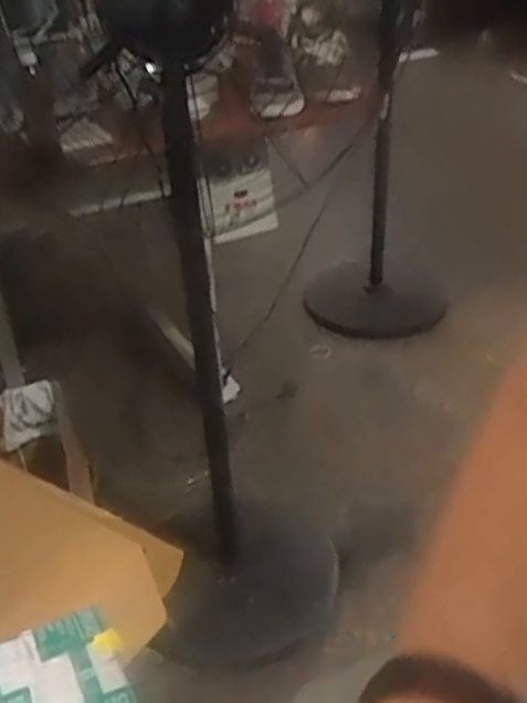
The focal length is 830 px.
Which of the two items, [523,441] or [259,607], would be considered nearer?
[523,441]

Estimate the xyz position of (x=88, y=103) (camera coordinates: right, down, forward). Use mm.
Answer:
(-292, -412, 1442)

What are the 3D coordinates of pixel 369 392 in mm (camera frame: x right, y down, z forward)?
(259, 103, 2031)

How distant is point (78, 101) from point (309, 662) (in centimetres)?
101.9

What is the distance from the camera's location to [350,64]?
5.644 ft

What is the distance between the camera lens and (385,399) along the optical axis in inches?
79.83

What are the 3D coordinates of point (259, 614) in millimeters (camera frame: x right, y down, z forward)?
(-8, 467, 1443)

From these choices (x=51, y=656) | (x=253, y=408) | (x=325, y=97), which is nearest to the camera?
(x=51, y=656)

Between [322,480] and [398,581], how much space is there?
316 millimetres

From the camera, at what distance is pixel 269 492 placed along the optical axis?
1.698m

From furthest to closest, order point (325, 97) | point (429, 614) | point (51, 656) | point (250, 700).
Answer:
point (325, 97), point (250, 700), point (51, 656), point (429, 614)

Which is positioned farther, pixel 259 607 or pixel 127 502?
pixel 127 502

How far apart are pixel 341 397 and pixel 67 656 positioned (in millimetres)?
1445

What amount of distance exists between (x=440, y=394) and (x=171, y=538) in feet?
2.700

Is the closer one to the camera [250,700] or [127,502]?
[250,700]

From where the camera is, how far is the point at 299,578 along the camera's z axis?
4.977 feet

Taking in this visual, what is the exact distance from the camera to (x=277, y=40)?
1798 mm

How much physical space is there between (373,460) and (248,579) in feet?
1.582

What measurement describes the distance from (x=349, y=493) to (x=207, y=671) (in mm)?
538

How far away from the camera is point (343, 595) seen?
1531 mm

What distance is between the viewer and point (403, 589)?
1.488 meters

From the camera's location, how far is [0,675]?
0.596m

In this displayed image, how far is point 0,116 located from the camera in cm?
159.4
